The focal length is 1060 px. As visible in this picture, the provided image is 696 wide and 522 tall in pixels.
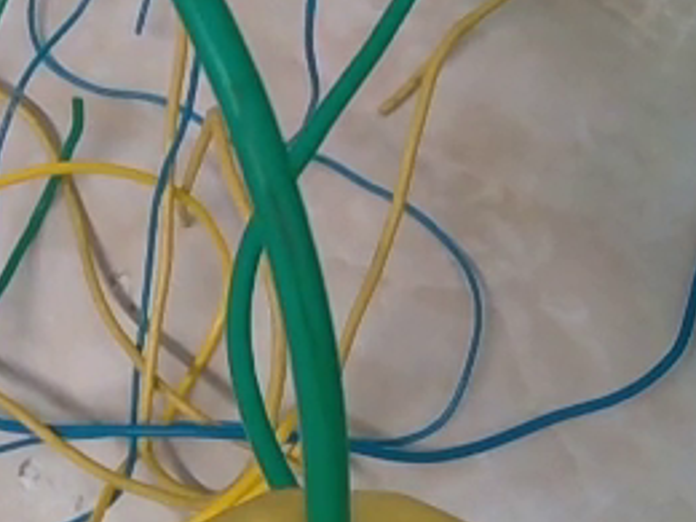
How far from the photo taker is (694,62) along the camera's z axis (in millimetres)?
314

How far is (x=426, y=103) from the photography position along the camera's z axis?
0.308m

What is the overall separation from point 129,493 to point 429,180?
118mm

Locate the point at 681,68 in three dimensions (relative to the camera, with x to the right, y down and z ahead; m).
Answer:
(0.100, -0.058, 0.313)

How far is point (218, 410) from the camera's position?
0.937 feet

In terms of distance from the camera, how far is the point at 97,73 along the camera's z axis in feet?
1.011

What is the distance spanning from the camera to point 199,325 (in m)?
0.291

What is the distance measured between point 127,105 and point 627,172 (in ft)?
0.483

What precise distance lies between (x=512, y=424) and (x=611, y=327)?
3.9cm

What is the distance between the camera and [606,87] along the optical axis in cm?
31.1

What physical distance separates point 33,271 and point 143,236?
0.032 metres

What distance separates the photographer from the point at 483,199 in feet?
0.991

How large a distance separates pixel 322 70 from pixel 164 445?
0.116 meters

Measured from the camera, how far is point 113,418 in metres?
0.285

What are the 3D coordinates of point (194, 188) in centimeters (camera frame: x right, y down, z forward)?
(-4.4, -2.1, 30.1)

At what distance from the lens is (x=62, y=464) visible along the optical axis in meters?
0.281

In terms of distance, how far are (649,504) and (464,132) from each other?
113 millimetres

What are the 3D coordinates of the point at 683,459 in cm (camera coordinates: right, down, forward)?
(8.9, 5.2, 28.6)
